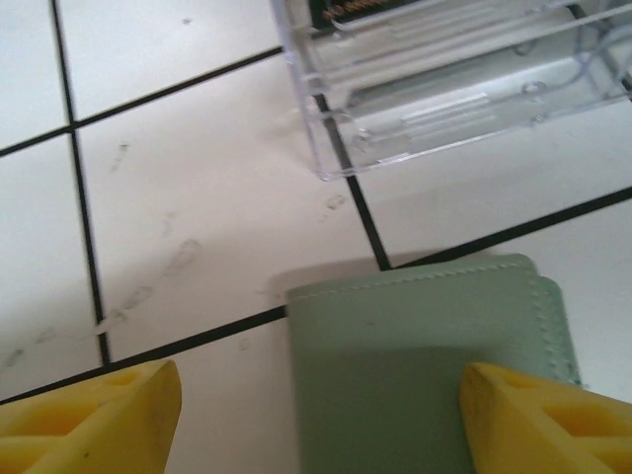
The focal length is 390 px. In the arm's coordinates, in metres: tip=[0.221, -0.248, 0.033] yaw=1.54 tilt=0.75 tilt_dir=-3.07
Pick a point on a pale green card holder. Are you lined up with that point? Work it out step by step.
Pale green card holder: at (385, 343)
Spot straight below the gripper: (323, 378)
Gap right in the picture ≈ 0.017 m
Gap up in the picture ≈ 0.009 m
Picture right, in the arm's axes = (cos(yaw), sin(yaw)) = (cos(1.54), sin(1.54)) = (0.031, 1.000)
Picture up, in the arm's axes = (-sin(yaw), cos(yaw)) = (-1.000, 0.031)
Move = gap right * picture right + gap up * picture up = 0.017 * (0.031, 1.000) + 0.009 * (-1.000, 0.031) = (-0.008, 0.017) m
Target = tip + move = (0.221, -0.248) + (-0.008, 0.017) = (0.213, -0.231) m
Distance to move = sqrt((-0.008)^2 + 0.017^2) = 0.019 m
Lined up (within 0.02 m)? 0.019 < 0.02, so yes
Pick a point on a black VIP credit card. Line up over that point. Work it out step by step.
Black VIP credit card: at (348, 15)
Spot straight below the gripper: (323, 378)
Gap right in the picture ≈ 0.010 m
Gap up in the picture ≈ 0.109 m
Picture right, in the arm's axes = (cos(yaw), sin(yaw)) = (cos(1.54), sin(1.54)) = (0.031, 1.000)
Picture up, in the arm's axes = (-sin(yaw), cos(yaw)) = (-1.000, 0.031)
Move = gap right * picture right + gap up * picture up = 0.010 * (0.031, 1.000) + 0.109 * (-1.000, 0.031) = (-0.109, 0.013) m
Target = tip + move = (0.221, -0.248) + (-0.109, 0.013) = (0.112, -0.235) m
Distance to move = sqrt((-0.109)^2 + 0.013^2) = 0.110 m
Already lined up (within 0.02 m)? 0.110 >= 0.02, so no
